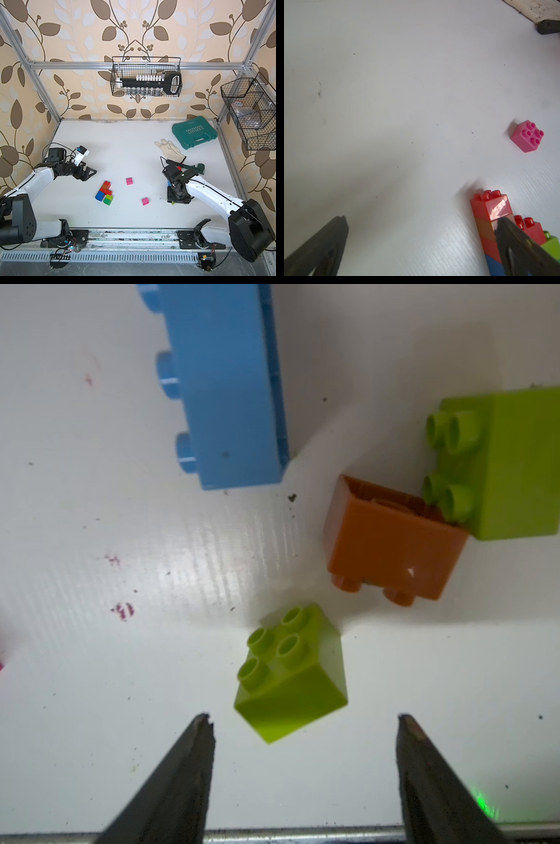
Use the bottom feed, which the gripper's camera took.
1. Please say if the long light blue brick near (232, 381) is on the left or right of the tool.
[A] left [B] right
A
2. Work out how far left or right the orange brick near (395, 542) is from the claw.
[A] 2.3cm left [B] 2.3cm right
B
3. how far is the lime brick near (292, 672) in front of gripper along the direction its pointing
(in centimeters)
0.9cm
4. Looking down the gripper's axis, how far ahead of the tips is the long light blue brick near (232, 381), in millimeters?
13mm
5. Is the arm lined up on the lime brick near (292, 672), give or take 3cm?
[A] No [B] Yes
B
